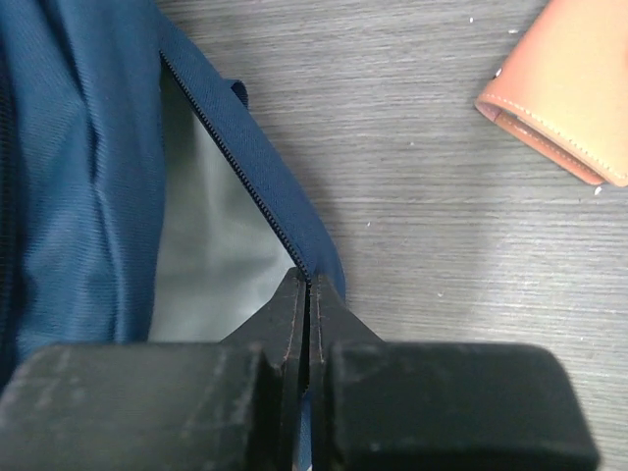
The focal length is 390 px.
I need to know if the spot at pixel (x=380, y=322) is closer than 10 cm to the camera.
no
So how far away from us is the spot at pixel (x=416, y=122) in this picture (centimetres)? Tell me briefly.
Looks like 20.4 cm.
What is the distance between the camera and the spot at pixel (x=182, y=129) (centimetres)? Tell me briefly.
Maybe 19.8 cm.
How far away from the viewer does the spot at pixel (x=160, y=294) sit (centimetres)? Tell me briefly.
Close to 22.2 cm.
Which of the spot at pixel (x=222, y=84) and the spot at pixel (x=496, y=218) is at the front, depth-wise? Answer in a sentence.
That would be the spot at pixel (x=222, y=84).
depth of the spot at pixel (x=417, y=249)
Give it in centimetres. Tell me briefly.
About 20.5 cm from the camera.
